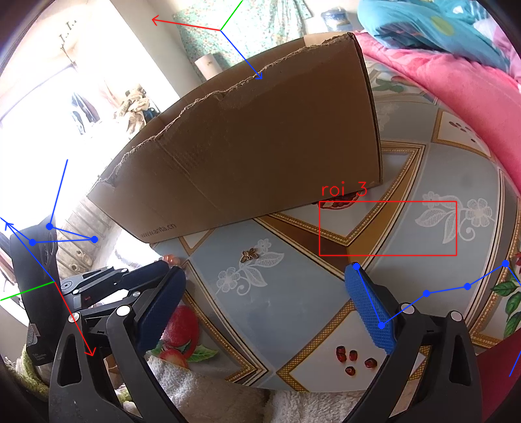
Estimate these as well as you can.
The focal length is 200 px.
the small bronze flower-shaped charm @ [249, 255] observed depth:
153 mm
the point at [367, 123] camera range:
98 mm
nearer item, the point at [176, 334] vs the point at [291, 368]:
the point at [291, 368]
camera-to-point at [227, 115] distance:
101 mm
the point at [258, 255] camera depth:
149 mm
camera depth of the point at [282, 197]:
152 mm
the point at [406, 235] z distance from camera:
101 mm
